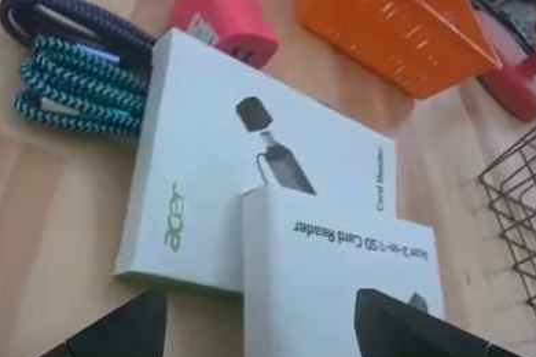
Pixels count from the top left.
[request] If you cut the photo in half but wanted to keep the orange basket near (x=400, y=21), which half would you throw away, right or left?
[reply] Left
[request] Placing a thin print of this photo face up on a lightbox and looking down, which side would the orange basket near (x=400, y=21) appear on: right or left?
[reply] Right
